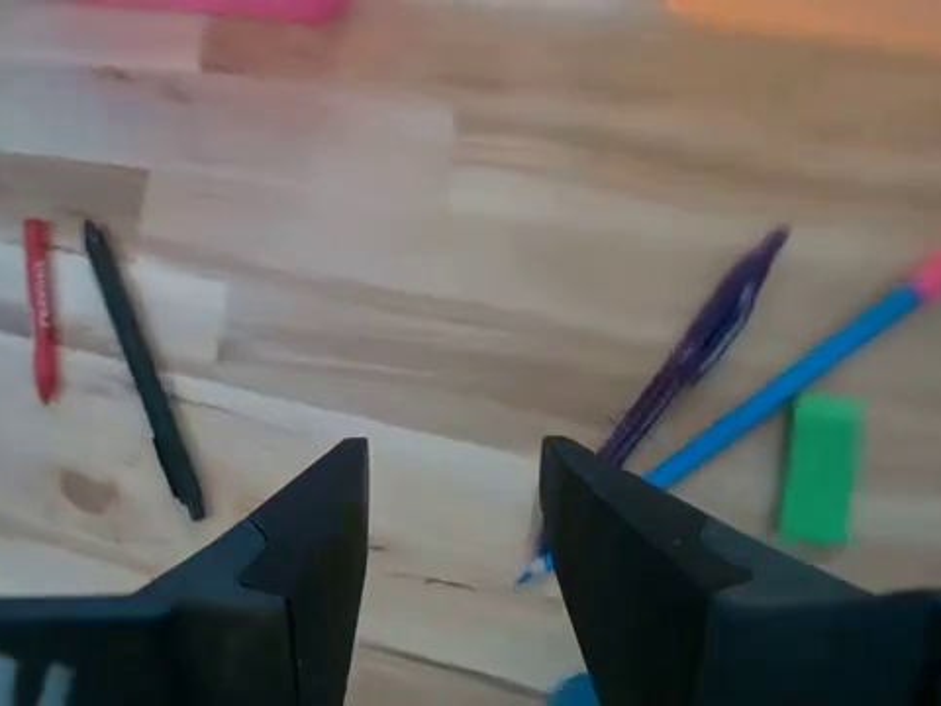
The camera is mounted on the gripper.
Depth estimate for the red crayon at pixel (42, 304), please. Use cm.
30.7 cm or so.
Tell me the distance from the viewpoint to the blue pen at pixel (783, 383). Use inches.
I'd estimate 8.5 in.
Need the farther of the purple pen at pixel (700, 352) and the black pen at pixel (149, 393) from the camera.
The black pen is further away.
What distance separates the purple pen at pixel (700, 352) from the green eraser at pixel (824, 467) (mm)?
Just about 54 mm.
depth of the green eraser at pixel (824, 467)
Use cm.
Its depth is about 21.1 cm.
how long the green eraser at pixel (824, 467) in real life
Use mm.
I make the green eraser at pixel (824, 467) about 51 mm.
